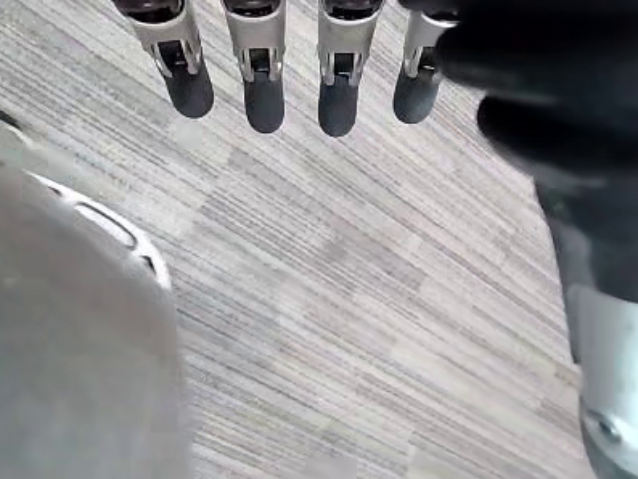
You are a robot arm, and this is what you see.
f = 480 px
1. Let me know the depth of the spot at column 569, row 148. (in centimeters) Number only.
6.5
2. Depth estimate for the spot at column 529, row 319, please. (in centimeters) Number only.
81.1
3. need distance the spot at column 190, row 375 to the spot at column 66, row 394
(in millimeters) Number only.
460
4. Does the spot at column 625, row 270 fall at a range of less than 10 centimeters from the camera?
Yes
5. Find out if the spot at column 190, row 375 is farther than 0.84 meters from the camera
No
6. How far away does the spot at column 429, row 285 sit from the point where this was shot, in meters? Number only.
0.732
